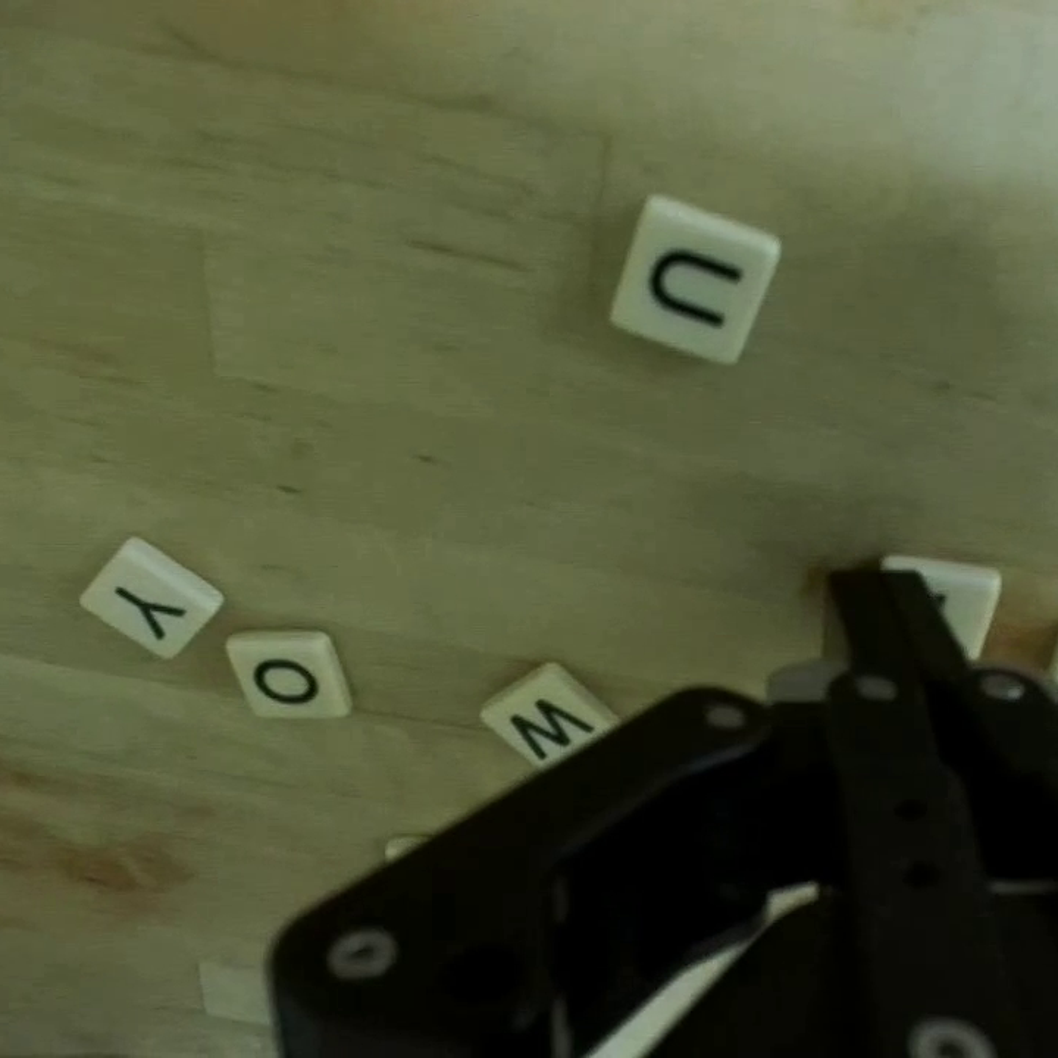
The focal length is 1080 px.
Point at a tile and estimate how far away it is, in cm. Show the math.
Position in the image: (703, 259)
Edges: (670, 348), (717, 215)
Size in pixels = √((717 - 670)² + (348 - 215)²) = 141 px
Actual size ≈ 1.9 cm
Depth = focal length × actual size / size in pixels = 1080 × 1.9 / 141 = 14.6 cm
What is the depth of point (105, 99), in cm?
14.2
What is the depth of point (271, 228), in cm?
15.0
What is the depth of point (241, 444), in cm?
17.2
